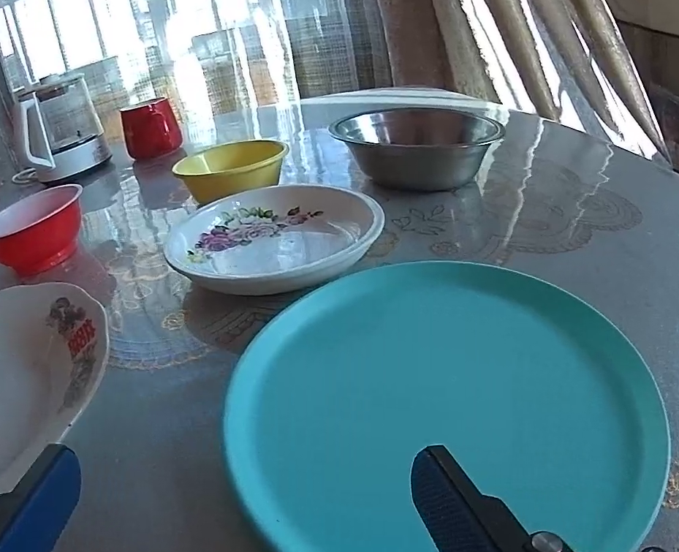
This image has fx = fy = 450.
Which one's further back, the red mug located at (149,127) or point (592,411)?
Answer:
the red mug located at (149,127)
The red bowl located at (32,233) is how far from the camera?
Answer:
12.2 inches
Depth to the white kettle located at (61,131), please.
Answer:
23.4 inches
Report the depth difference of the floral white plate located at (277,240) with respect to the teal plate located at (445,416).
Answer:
5.9 inches
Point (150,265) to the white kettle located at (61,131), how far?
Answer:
17.9 inches
